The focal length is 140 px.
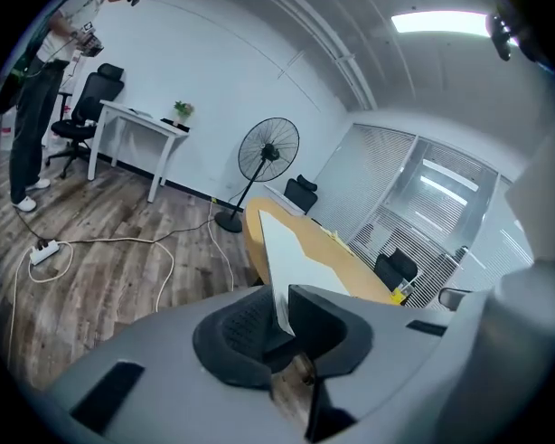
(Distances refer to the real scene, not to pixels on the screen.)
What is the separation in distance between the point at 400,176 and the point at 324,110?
60.84 inches

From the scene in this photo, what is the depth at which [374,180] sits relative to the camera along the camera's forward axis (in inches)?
56.16

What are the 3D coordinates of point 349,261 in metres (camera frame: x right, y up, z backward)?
(0.368, -0.206, -0.639)

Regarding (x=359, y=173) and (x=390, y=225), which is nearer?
(x=390, y=225)

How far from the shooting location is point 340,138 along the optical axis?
1955mm

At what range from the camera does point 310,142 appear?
1973mm

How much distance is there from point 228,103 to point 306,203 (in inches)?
66.65

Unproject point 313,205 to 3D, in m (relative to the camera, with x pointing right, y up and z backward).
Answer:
(0.548, 0.249, -2.039)

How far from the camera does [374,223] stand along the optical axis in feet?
4.40

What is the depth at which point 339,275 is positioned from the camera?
1.283 feet

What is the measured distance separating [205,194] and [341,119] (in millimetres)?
2595

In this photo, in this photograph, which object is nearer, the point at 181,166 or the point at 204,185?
the point at 181,166

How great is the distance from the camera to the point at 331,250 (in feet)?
1.97

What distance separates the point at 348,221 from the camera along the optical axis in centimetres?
157.4

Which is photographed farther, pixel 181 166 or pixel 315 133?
pixel 315 133

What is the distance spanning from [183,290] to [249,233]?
30.27 inches

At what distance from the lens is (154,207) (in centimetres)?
106.4
